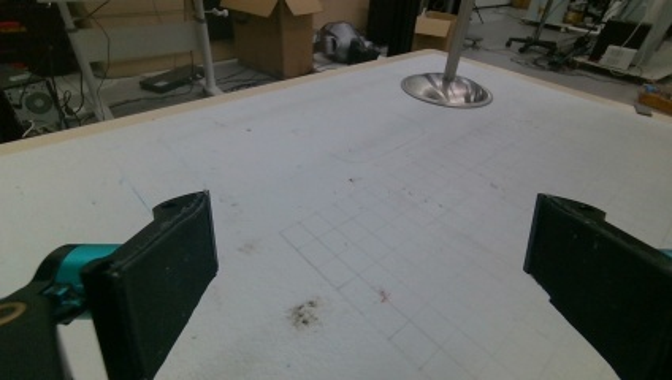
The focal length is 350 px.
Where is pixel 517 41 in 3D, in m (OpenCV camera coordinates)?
(1.841, -1.507, 3.474)

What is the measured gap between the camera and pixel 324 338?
210mm

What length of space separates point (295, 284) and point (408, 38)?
5.625 feet

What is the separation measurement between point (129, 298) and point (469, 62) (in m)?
0.809

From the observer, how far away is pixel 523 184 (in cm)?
36.1

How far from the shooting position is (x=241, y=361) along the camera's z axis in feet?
0.642

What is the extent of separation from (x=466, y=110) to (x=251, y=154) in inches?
12.96

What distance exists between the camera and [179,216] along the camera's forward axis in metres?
0.071

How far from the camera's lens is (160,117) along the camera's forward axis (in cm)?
43.7

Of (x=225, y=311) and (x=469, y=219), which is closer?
(x=225, y=311)

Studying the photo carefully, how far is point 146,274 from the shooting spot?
0.058m

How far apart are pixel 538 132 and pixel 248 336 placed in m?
0.453

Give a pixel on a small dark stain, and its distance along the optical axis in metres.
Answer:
(306, 314), 0.223 metres

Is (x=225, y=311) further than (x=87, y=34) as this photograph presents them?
No

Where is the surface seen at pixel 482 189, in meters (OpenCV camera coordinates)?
(0.148, -0.001, 0.349)

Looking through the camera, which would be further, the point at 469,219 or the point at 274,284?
the point at 469,219

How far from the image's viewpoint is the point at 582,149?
0.435m

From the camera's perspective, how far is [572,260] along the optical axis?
7.9 centimetres
